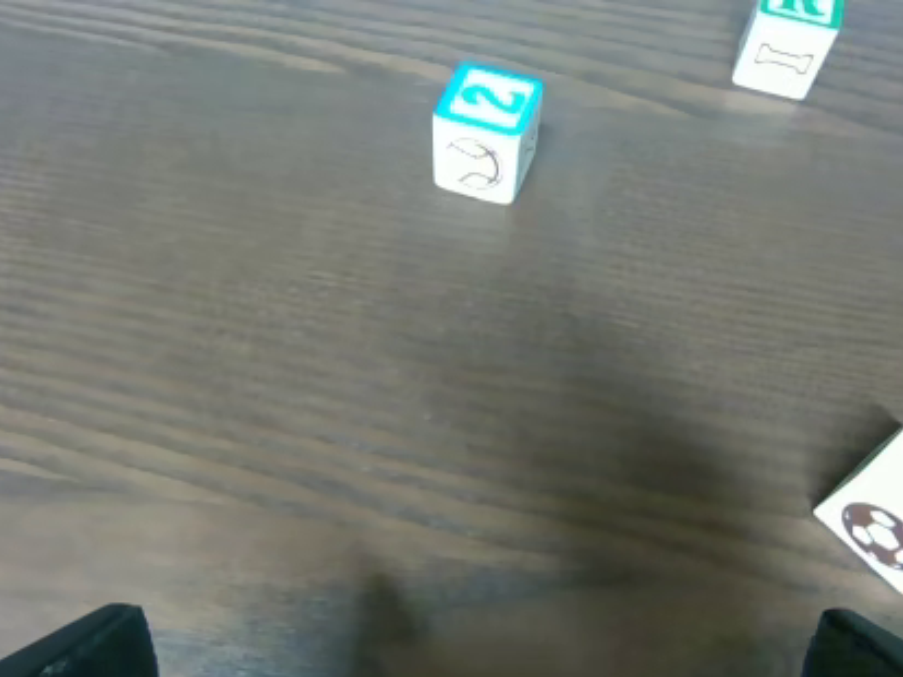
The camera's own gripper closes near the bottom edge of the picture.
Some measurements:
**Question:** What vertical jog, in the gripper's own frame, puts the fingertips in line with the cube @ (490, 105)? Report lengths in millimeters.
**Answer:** up: 55 mm

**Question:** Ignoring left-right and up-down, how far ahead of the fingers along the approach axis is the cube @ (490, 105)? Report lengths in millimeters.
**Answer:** 172 mm

